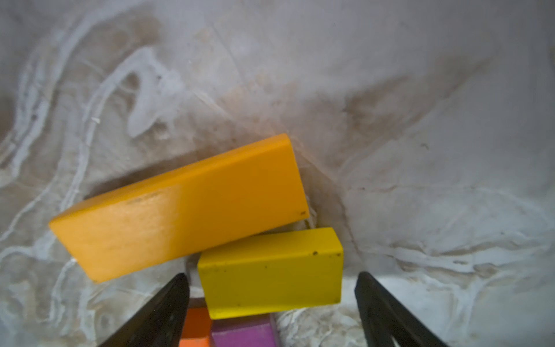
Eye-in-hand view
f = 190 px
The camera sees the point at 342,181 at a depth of 9 cm.
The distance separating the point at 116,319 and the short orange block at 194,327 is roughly 5 cm.
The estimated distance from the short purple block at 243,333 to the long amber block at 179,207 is 7 cm.
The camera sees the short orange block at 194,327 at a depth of 10 cm.
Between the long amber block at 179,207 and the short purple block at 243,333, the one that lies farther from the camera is the short purple block.
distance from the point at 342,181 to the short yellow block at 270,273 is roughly 5 cm
